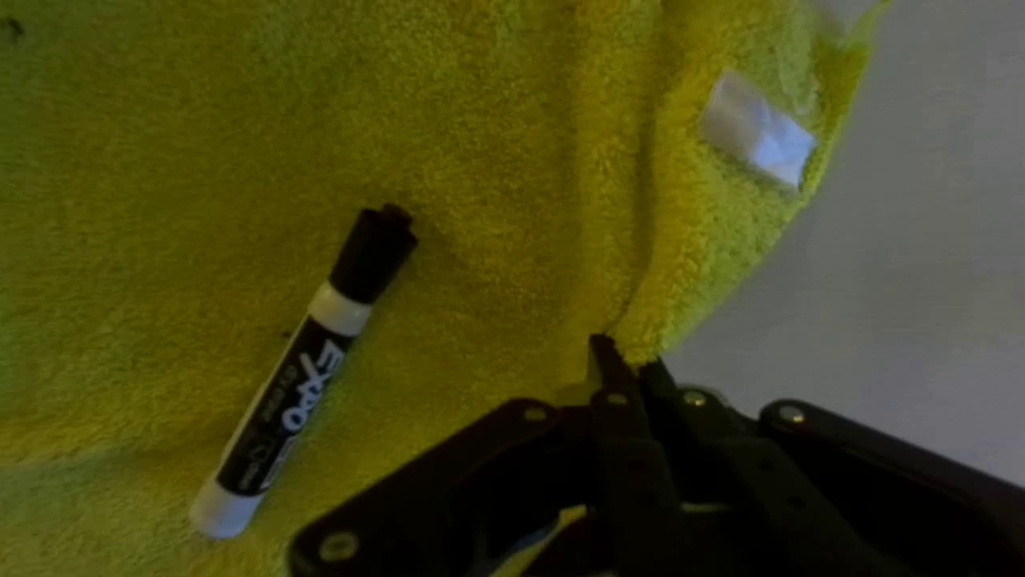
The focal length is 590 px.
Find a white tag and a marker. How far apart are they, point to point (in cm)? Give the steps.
White tag: at (757, 132), depth ≈ 14.5 cm
Marker: at (296, 385), depth ≈ 17.2 cm
Offset in the image plane ≈ 14.0 cm
Depth offset = 17.2 - 14.5 = 2.7 cm
Straight-line distance = √(offset in the image plane² + depth offset²) = √(14.0² + 2.7²) = 14.3 cm
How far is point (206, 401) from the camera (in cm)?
18.5
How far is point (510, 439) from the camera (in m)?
0.111
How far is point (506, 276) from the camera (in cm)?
17.8
